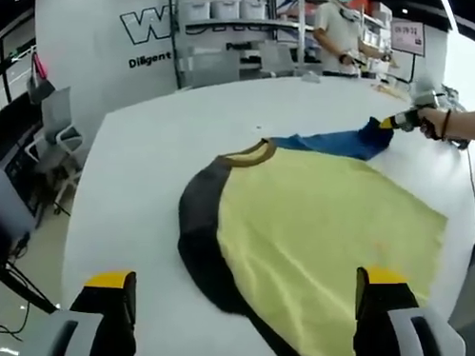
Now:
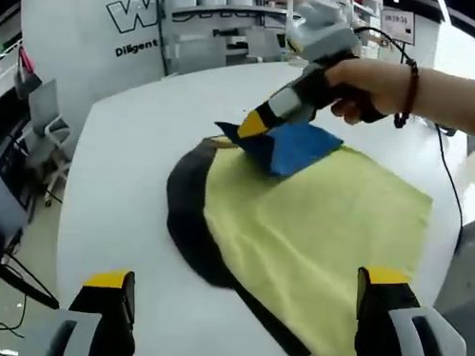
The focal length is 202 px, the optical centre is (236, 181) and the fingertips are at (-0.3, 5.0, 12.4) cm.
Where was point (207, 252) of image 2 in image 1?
[219, 277]
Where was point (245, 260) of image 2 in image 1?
[258, 286]
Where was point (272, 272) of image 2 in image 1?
[287, 300]
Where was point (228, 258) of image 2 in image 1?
[242, 283]
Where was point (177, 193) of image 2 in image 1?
[190, 213]
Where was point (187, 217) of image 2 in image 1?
[198, 238]
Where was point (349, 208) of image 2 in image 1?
[364, 230]
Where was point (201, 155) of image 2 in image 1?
[215, 174]
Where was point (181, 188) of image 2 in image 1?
[194, 208]
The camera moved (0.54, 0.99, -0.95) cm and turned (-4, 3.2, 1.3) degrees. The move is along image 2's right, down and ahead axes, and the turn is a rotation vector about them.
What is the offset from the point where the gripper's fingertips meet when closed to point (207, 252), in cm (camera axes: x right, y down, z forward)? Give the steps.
In image 1: (219, 277)
Lens distortion: small
With the camera's turn undone = (219, 277) rotated by (4, -3.2, -1.3) degrees = (210, 261)
Parallax in y = 261 - 252 = 9 px, too small to triangulate
Estimated depth ≈ 22.4 cm
Right of the camera ≈ -3.5 cm
Down from the camera ≈ 8.3 cm
From the fingertips = (right, down, depth) - fingertips = (-3.5, 8.3, 22.4) - (-0.3, 5.0, 12.4) = (-3.2, 3.3, 10.0) cm
Between the fingers? no
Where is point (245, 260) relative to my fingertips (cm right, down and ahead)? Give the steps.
In image 1: (258, 286)
Lens distortion: too large to triangulate
Estimated depth ≈ 21.5 cm
Right of the camera ≈ 0.9 cm
Down from the camera ≈ 8.8 cm
From the fingertips = (right, down, depth) - fingertips = (0.9, 8.8, 21.5) - (-0.3, 5.0, 12.4) = (1.2, 3.8, 9.1) cm
Between the fingers? no
